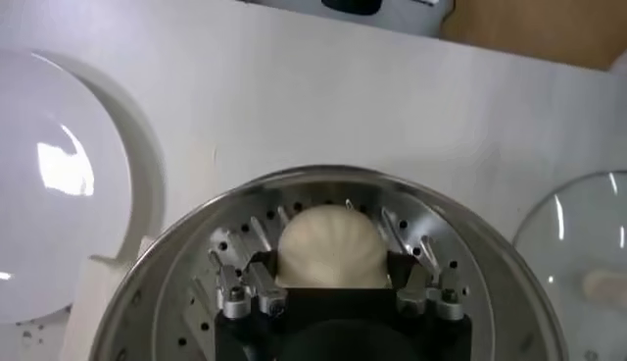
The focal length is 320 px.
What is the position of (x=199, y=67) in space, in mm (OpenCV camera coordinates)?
(-144, -140, 389)

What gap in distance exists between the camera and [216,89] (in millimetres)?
392

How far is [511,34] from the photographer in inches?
41.13

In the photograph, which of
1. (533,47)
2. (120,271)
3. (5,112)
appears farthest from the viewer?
(533,47)

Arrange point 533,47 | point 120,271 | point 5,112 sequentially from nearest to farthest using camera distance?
point 120,271
point 5,112
point 533,47

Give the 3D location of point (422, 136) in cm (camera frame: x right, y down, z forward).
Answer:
(13.3, -5.7, 40.5)

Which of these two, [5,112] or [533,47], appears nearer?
[5,112]

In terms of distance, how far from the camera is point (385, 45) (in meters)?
0.398

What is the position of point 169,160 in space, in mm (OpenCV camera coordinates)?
(-182, -27, 395)

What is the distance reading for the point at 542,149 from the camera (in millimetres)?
411

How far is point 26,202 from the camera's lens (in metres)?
0.391

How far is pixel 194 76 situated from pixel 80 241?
9.73 inches

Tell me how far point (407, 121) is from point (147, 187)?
0.334m

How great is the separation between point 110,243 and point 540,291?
0.424 meters

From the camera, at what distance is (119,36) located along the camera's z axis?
15.08 inches

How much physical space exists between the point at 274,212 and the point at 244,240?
3.4 centimetres

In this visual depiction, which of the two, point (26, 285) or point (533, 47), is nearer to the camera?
point (26, 285)

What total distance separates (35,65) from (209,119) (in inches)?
7.95

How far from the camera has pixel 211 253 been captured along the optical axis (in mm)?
255

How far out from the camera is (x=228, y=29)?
1.274 feet

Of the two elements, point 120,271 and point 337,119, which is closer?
point 120,271

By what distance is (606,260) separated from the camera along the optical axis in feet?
1.378

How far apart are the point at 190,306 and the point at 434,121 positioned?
34.0 centimetres
